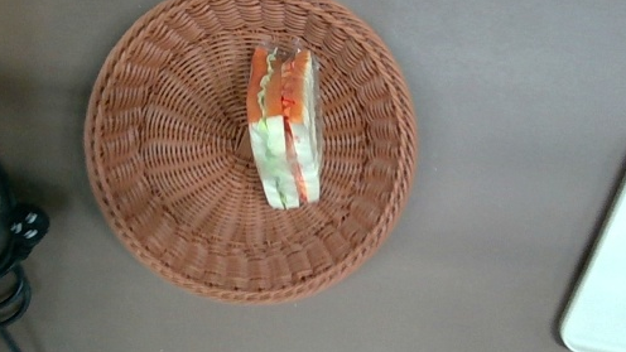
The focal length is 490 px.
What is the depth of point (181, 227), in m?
0.487
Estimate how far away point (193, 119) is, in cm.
45.8
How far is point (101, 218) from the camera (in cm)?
49.4
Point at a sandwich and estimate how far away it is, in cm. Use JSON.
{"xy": [282, 91], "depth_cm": 37.9}
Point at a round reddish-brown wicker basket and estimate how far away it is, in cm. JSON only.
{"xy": [174, 182], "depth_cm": 47.7}
